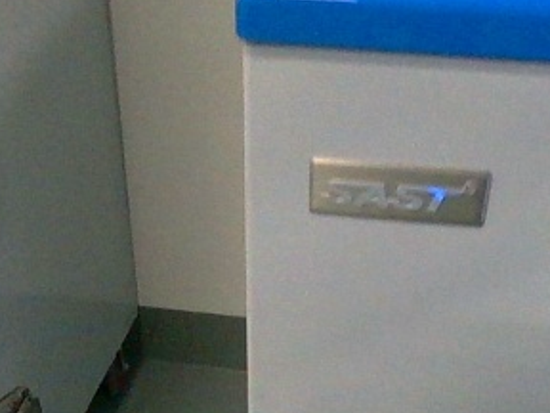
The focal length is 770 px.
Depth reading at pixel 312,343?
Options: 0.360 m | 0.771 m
0.360 m
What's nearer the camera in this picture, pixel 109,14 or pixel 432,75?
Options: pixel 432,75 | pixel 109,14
pixel 432,75
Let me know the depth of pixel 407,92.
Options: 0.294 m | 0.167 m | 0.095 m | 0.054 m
0.294 m
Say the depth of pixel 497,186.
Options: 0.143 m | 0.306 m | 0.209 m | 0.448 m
0.306 m
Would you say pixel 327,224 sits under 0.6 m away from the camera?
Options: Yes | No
Yes
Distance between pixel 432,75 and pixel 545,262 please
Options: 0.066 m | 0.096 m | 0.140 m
0.096 m
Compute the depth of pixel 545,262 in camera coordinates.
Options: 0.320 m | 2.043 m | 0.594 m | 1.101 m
0.320 m
